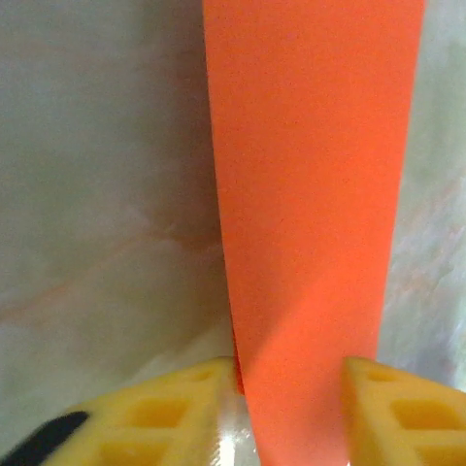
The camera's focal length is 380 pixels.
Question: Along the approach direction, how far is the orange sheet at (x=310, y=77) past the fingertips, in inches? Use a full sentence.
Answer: In the gripper's forward direction, the gap from the tips to the orange sheet at (x=310, y=77) measures 1.6 in.

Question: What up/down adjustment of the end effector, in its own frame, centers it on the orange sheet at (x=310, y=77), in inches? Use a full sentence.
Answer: The gripper's vertical error to the orange sheet at (x=310, y=77), expressed in its own frame, is 2.3 in up.

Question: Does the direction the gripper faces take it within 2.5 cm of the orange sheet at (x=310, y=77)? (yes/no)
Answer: No.

